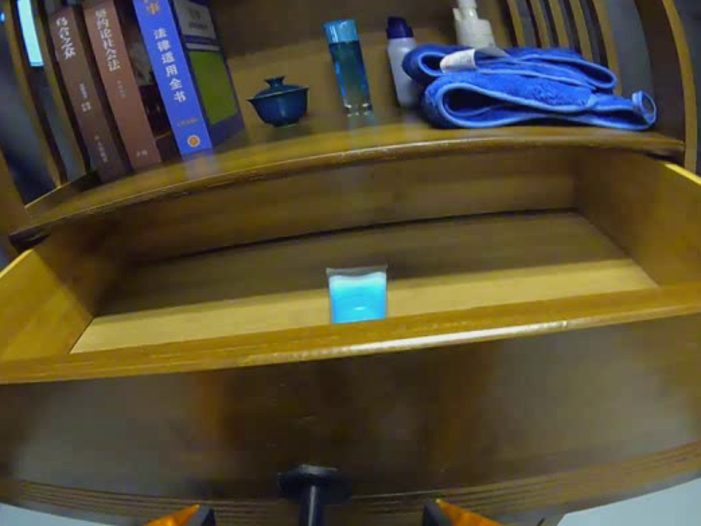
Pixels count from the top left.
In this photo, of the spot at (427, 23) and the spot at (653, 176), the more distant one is the spot at (427, 23).
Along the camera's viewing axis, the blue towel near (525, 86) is 0.279 m out.
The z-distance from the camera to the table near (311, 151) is 0.286 m.
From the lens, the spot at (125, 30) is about 0.367 m away.
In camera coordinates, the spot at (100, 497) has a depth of 0.150 m.
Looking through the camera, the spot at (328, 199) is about 0.409 m away.
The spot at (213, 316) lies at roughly 0.334 m from the camera.
